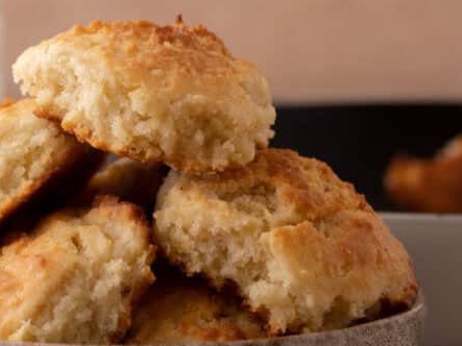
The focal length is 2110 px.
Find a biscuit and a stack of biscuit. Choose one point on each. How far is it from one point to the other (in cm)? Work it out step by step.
Biscuit: at (285, 241), depth ≈ 58.1 cm
Stack of biscuit: at (140, 205), depth ≈ 62.1 cm
Gap in the image plane ≈ 4.2 cm
Depth gap = 62.1 − 58.1 = 4.0 cm
Total distance = √(gap in the image plane² + depth gap²) = √(4.2² + 4.0²) = 5.8 cm
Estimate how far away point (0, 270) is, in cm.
59.4
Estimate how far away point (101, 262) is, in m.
0.578
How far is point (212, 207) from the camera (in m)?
0.583
